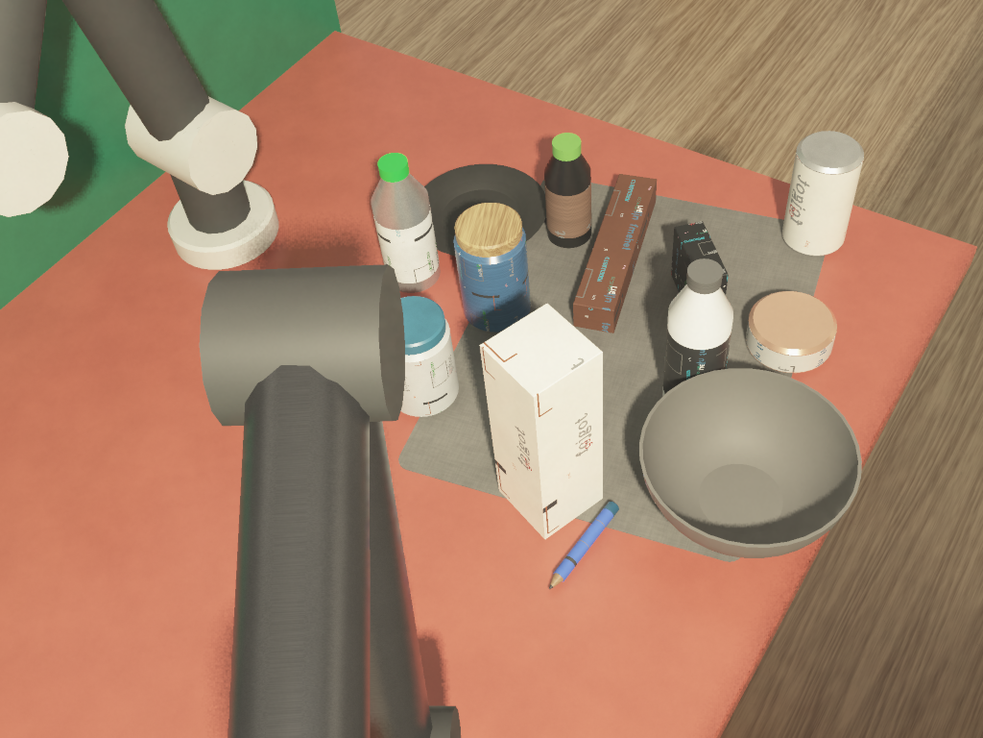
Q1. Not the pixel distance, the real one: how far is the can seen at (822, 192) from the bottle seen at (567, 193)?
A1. 25.8 cm

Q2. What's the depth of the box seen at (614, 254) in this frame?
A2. 114.7 cm

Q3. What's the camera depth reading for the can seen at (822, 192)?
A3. 109.8 cm

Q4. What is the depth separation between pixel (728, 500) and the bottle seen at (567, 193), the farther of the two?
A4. 16.4 cm

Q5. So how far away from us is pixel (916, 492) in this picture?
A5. 173.5 cm

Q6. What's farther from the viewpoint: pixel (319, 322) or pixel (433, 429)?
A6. pixel (433, 429)

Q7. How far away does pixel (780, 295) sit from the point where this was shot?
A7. 109.2 cm

